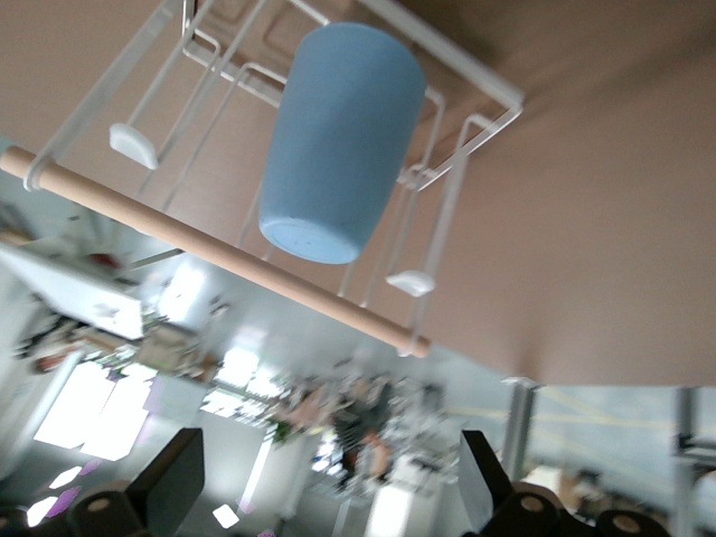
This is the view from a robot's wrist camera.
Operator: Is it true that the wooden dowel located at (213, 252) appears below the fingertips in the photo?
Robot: No.
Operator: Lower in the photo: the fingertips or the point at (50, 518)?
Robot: The point at (50, 518) is lower in the photo.
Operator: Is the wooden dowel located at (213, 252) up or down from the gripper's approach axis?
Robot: Shift up.
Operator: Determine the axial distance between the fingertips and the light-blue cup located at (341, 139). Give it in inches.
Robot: Estimated 2.0 inches.
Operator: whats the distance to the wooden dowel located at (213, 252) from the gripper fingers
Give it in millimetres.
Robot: Something like 123 millimetres.
